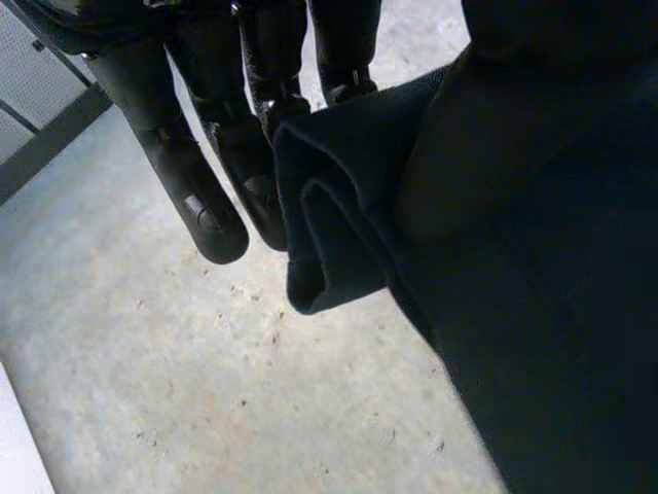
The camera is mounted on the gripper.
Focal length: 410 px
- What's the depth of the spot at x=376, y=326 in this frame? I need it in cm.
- Approx. 59.1 centimeters.
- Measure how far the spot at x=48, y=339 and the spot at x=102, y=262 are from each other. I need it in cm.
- Approx. 18.0 centimeters.
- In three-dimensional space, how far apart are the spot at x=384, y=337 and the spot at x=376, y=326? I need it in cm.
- Approx. 1.9 centimeters.
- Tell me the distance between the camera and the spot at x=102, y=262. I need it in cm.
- Approx. 86.8 centimeters.
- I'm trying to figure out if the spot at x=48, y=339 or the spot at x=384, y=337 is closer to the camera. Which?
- The spot at x=384, y=337.
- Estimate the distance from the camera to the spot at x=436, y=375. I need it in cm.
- Approx. 53.0 centimeters.
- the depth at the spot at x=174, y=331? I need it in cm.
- Approx. 71.2 centimeters.
